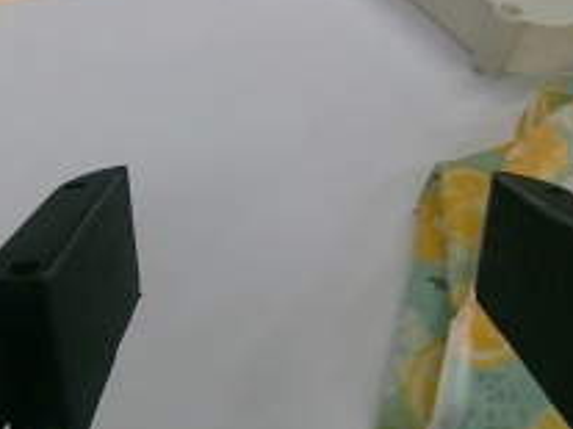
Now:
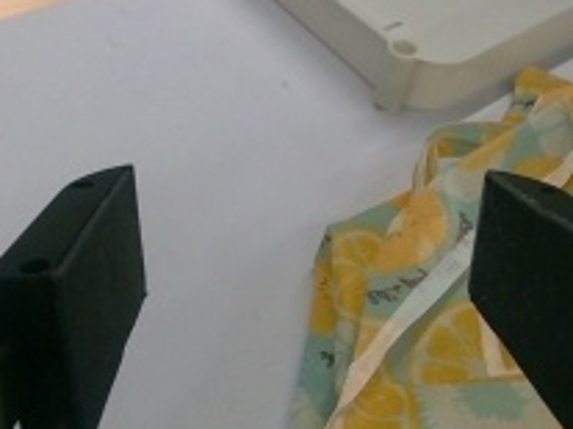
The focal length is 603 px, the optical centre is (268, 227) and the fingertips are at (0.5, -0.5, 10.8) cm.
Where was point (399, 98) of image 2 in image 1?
[499, 61]
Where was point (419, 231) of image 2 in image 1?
[539, 158]
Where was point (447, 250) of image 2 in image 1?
[567, 176]
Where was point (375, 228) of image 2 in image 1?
[481, 167]
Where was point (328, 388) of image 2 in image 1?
[438, 306]
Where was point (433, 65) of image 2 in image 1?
[537, 27]
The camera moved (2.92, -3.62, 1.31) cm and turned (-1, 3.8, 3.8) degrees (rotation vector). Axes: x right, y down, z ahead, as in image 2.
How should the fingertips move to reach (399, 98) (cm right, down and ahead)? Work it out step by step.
Match in image 1: (499, 61)
Lens distortion: small
With the camera's turn undone = (499, 61) rotated by (1, -3.8, -3.8) degrees = (444, 40)
Disparity in y = 40 - 98 = -58 px
Pixels from centre = 40 - 227 = -187 px
Depth = (focal length * move down - pixels from centre * move ahead) / disparity = (603 * (-3.62) - (-187) * 1.31) / (-58) = (-2182.86 - (-244.97)) / (-58) = -1937.89 / (-58) = 33.4 cm
Right of the camera = (x - centre x) * depth / focal length = (399 - 268) * 33.4 / 603 = 7.3 cm
Down from the camera = (y - centre y) * depth / focal length = (98 - 227) * 33.4 / 603 = -7.1 cm
From the fingertips = (right, down, depth) - fingertips = (7.3, -7.1, 33.4) - (0.5, -0.5, 10.8) = (6.8, -6.6, 22.6) cm
Is that point where the fingertips would close? no
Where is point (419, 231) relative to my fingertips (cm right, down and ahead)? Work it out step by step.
Match in image 1: (539, 158)
Lens distortion: small
With the camera's turn undone = (539, 158) rotated by (1, -3.8, -3.8) degrees = (488, 133)
Disparity in y = 133 - 231 = -98 px
Pixels from centre = 133 - 227 = -94 px
Depth = (focal length * move down - pixels from centre * move ahead) / disparity = (603 * (-3.62) - (-94) * 1.31) / (-98) = (-2182.86 - (-123.14)) / (-98) = -2059.72 / (-98) = 21.0 cm
Right of the camera = (x - centre x) * depth / focal length = (419 - 268) * 21.0 / 603 = 5.3 cm
Down from the camera = (y - centre y) * depth / focal length = (231 - 227) * 21.0 / 603 = 0.1 cm
From the fingertips = (right, down, depth) - fingertips = (5.3, 0.1, 21.0) - (0.5, -0.5, 10.8) = (4.8, 0.6, 10.2) cm
Is that point where the fingertips would close? no
